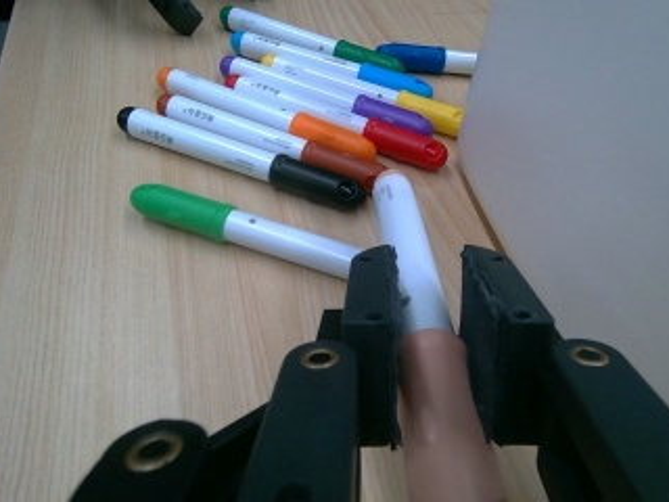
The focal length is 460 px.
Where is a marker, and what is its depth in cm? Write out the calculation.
Location: (297, 178)
Opposite edges: (120, 115), (362, 201)
Apparent span = √((362 − 120)² + (201 − 115)²) = 257 px
Real span ≈ 13.2 cm
Distance from the camera = focal length × real span / apparent span = 460 × 13.2 / 257 = 23.6 cm
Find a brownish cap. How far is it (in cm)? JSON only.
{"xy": [454, 473], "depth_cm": 7.0}
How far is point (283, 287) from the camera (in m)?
0.196
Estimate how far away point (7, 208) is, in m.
0.202
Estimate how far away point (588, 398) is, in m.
0.056
